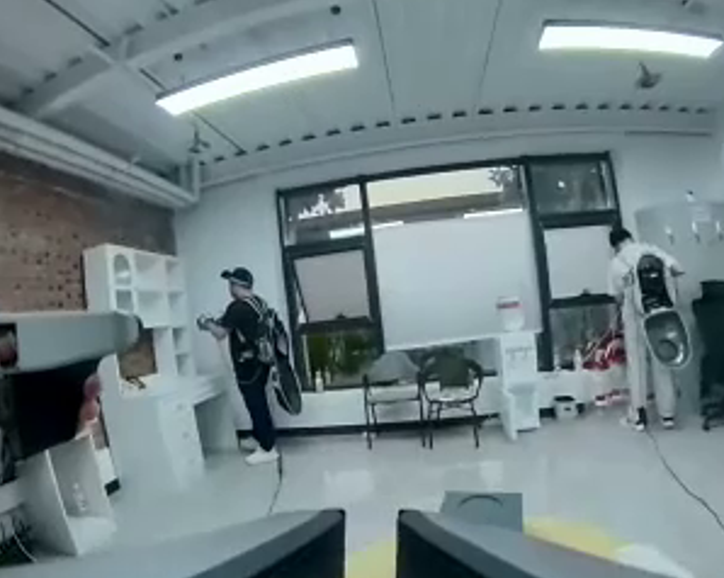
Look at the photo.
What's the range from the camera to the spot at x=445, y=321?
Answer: I'd say 3427 mm.
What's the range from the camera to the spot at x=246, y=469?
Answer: I'd say 2516 mm.
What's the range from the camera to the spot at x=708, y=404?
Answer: I'd say 2186 mm.
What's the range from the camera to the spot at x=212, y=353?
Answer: I'd say 3359 mm.
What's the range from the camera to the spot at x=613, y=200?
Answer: I'd say 3088 mm.
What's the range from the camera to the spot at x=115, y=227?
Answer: I'd say 2795 mm.
